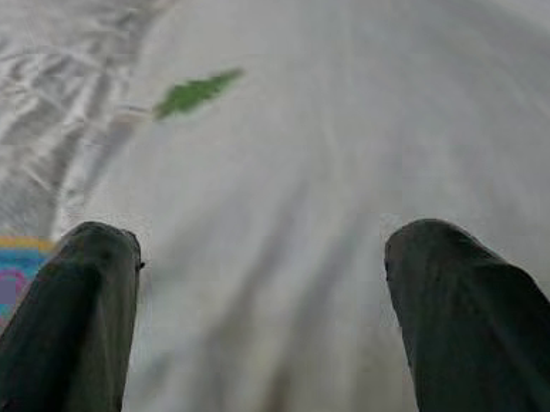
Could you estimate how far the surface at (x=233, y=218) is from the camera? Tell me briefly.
Depth: 201 mm.
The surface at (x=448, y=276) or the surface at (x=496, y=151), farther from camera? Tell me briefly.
Looks like the surface at (x=496, y=151).
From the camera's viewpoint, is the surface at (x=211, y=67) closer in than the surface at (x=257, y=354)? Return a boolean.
false
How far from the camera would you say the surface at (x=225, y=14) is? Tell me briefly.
That's 338 mm.
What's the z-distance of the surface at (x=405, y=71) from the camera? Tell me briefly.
The camera is 245 mm from the surface at (x=405, y=71).
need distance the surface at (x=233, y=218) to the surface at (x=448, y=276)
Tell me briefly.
roughly 123 mm
